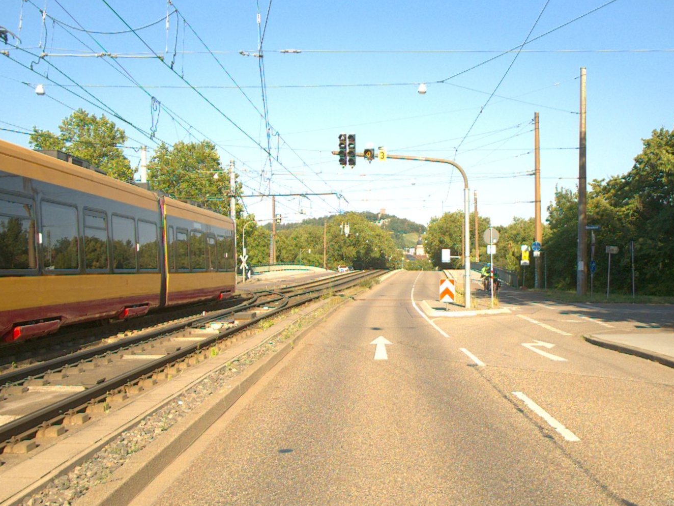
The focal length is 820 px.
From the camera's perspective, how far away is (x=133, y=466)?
5.87 meters

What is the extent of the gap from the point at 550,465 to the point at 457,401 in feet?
10.1

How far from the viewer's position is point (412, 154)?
3036 centimetres

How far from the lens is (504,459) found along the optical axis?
6.53 m

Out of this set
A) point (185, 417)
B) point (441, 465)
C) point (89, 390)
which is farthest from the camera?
point (89, 390)

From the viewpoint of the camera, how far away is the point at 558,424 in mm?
8086

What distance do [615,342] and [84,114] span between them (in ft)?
217

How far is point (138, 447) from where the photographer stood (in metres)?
6.40

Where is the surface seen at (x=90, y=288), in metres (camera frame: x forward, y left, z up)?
(17.06, 5.01, -0.70)

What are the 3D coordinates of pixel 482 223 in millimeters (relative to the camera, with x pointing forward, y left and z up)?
(28268, -5040, 973)

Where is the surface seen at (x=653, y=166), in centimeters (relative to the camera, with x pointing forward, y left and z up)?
(4718, -1852, 481)

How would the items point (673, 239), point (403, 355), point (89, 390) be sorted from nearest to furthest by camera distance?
point (89, 390)
point (403, 355)
point (673, 239)

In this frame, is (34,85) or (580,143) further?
(580,143)

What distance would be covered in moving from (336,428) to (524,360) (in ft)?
22.2

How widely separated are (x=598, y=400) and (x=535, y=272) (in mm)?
47286

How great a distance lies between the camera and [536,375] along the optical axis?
38.9 feet

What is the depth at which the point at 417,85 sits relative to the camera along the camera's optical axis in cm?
3099

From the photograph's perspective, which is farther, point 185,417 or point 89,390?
point 89,390

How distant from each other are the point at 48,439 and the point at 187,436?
144 centimetres

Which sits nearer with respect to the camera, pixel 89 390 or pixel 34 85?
pixel 89 390

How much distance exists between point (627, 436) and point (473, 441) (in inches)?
58.6

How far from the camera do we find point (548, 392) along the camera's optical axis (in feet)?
33.3

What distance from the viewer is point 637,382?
1097 centimetres
